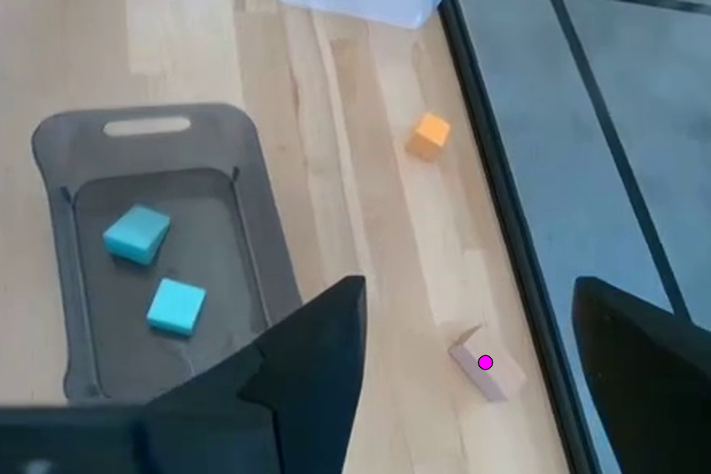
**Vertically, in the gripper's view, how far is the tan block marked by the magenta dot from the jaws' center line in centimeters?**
22 centimeters down

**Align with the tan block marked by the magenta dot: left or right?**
right

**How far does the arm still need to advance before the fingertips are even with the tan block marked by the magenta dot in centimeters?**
29 centimeters

